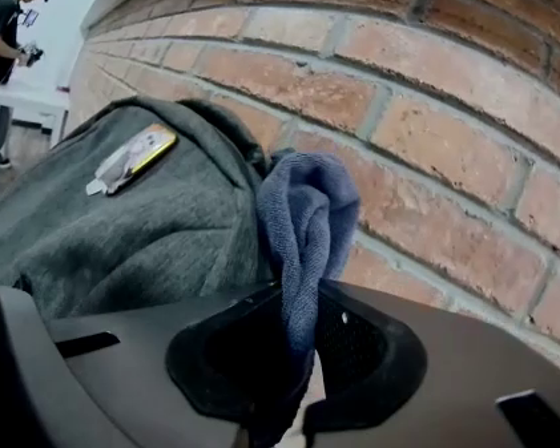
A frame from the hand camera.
the blue cloth @ (305, 225) camera depth: 4.2 inches.
the spot at pixel (310, 287) camera distance: 3.9 inches.
depth of the spot at pixel (413, 246): 4.9 inches.
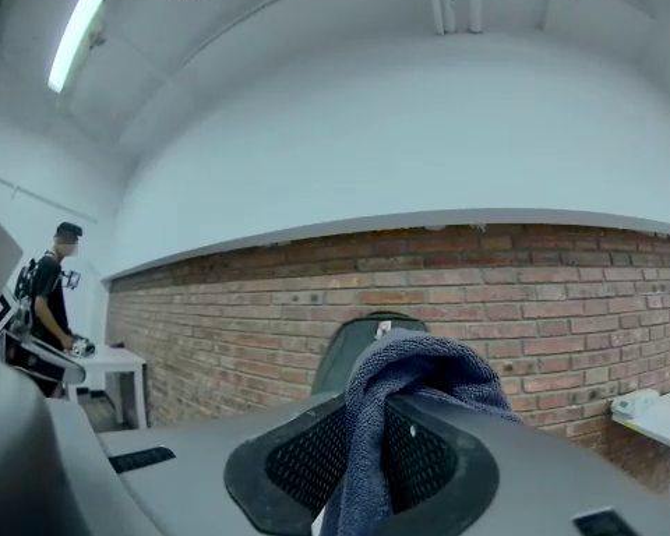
the dark blue cloth @ (366, 448) camera depth: 3.0 inches.
the spot at pixel (218, 426) camera distance: 2.2 inches.
depth of the spot at pixel (369, 404): 3.4 inches.
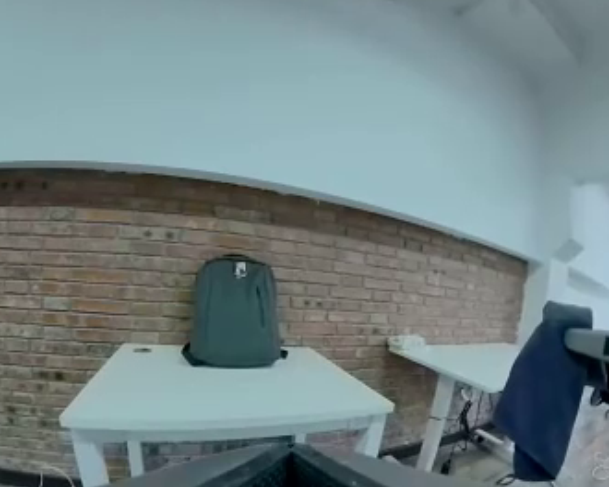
the spot at pixel (464, 246) camera depth: 64.2 inches.
the spot at pixel (283, 224) camera distance: 47.5 inches.
depth of the backpack @ (235, 310): 34.0 inches.
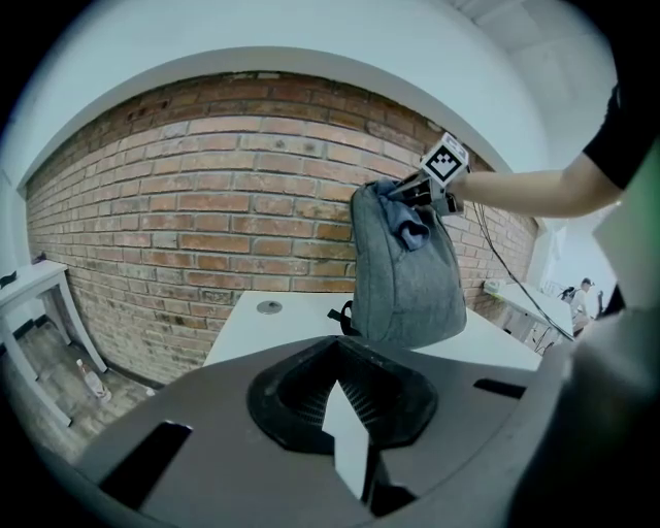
the cloth @ (409, 226) camera depth: 12.1 inches.
the backpack @ (407, 283) camera distance: 10.0 inches.
depth of the spot at pixel (304, 206): 16.7 inches.
